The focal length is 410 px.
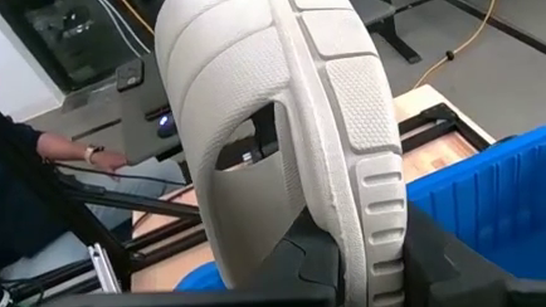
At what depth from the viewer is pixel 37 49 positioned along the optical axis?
11.433 feet

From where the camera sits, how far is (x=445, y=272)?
0.201 ft

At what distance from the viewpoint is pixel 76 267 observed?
866mm

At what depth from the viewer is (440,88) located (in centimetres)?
230.0

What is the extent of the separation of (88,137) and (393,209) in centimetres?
326.5

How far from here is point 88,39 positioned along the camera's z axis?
3575 mm

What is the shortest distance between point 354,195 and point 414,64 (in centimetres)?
271.5

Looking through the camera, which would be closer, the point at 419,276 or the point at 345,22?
the point at 419,276

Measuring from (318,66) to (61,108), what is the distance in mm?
3900

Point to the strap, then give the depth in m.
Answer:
[219, 125], 0.096 m

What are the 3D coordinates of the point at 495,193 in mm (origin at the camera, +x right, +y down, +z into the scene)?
(303, 55, 527)

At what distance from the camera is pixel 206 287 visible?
1.705ft

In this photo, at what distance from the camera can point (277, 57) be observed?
8.9 cm

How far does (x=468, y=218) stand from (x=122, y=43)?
142.96 inches

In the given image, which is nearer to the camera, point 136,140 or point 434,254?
point 434,254

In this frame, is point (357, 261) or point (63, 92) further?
point (63, 92)

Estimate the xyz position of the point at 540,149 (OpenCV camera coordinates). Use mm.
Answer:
(349, -5, 493)

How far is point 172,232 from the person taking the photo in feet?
2.808
